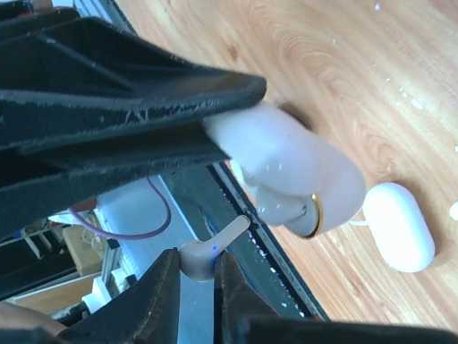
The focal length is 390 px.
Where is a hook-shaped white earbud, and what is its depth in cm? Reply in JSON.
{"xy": [302, 179], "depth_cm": 10.7}
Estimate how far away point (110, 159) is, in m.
0.121
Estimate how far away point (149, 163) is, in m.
0.122
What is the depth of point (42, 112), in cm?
10.7
